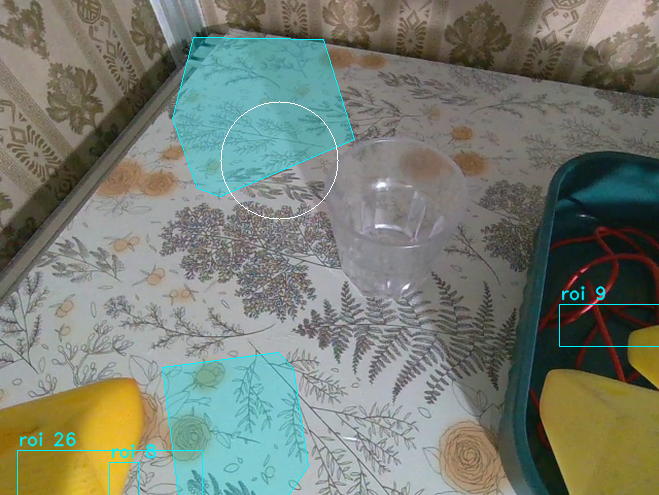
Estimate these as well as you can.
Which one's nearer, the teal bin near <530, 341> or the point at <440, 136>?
That's the teal bin near <530, 341>.
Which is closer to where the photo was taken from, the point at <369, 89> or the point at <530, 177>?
The point at <530, 177> is closest.
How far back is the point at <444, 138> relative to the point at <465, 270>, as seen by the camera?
The point at <444, 138> is 0.075 meters farther back.
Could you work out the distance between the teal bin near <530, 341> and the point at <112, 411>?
They're about 0.195 meters apart.
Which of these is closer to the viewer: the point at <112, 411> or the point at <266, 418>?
The point at <112, 411>.
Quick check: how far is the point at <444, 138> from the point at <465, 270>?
It comes to 0.142 meters.
